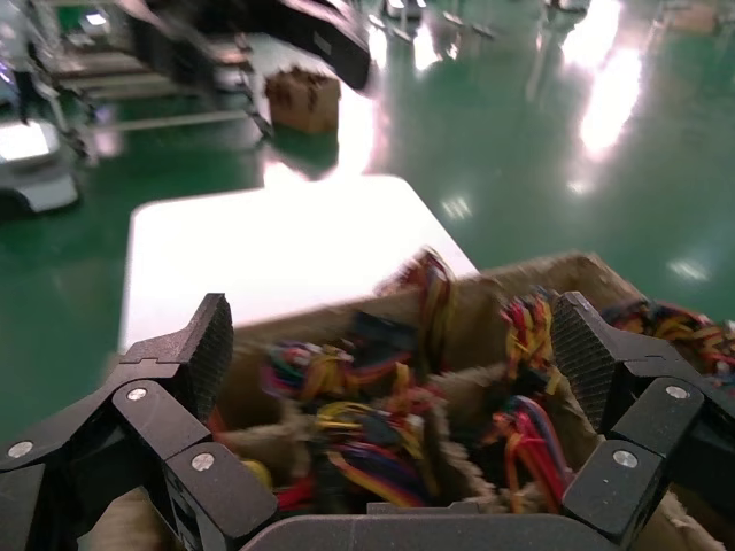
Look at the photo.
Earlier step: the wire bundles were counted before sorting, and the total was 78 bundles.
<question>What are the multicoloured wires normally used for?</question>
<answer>Carrying electrical power or signals</answer>
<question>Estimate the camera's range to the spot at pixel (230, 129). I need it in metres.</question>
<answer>2.84 meters</answer>
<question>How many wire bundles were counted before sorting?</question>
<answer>The count before sorting was 78 bundles.</answer>
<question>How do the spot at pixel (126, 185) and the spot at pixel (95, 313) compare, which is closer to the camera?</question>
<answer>The spot at pixel (95, 313)</answer>
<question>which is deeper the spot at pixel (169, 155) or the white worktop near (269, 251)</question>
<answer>The spot at pixel (169, 155)</answer>
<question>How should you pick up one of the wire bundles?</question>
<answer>Grip the bundle gently around its middle and lift slowly so the wires don't snag on the others.</answer>
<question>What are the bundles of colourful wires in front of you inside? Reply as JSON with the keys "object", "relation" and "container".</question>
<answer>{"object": "bundles of colourful wires", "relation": "in", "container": "divided cardboard box"}</answer>
